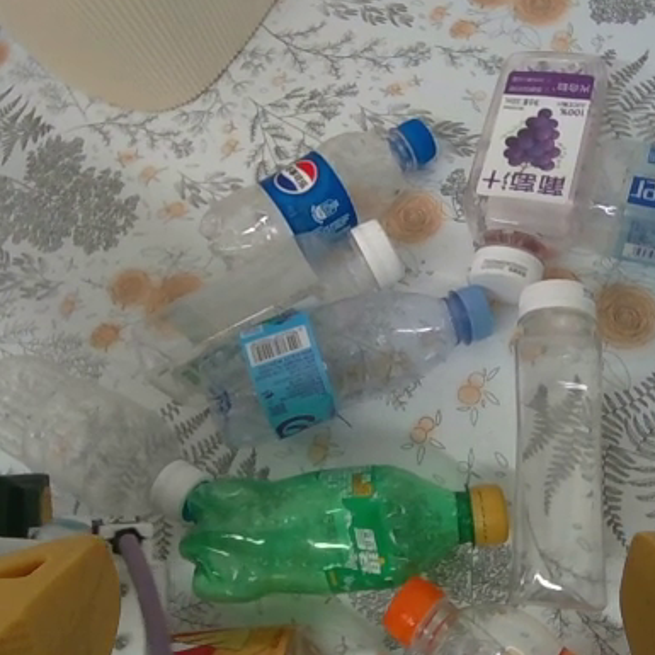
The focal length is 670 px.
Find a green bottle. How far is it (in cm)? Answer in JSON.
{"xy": [330, 533], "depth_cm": 31.9}
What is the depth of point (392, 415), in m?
0.394
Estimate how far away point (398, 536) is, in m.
0.319
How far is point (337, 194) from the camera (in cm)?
40.2
